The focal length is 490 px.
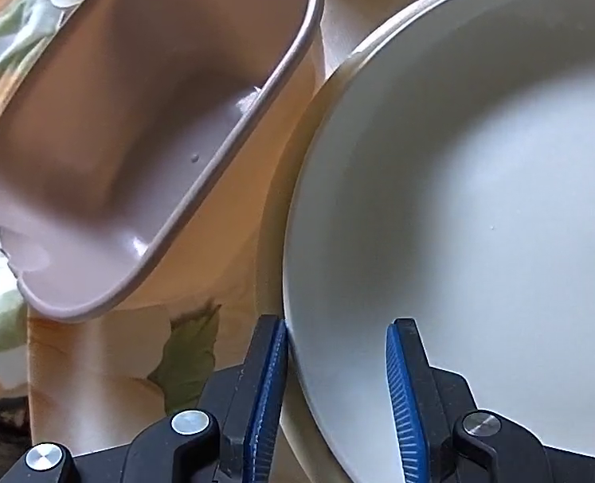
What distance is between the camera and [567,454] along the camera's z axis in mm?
67

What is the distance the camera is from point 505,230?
0.126 meters

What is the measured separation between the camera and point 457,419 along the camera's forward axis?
2.93 inches

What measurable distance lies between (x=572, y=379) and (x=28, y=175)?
0.747 feet

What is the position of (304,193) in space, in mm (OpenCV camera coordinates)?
(2, -13, 131)

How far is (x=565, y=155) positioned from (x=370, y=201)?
2.28 inches

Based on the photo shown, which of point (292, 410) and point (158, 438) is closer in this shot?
point (158, 438)

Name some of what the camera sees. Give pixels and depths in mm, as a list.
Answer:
- dusty-pink oval plastic basin [149, 134]: 227 mm

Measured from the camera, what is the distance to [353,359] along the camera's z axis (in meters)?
0.119

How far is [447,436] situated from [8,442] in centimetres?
114.5

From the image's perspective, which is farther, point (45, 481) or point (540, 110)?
point (540, 110)

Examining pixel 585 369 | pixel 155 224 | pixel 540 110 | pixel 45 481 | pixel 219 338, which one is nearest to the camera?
pixel 45 481

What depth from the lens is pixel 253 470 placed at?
0.072 m

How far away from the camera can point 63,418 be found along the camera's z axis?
0.189 metres

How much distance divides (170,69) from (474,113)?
151 mm

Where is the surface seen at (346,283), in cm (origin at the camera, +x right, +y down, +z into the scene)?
(1.2, 1.1, 12.6)

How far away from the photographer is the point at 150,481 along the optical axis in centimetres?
6.4

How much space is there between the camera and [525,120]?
13.1 centimetres
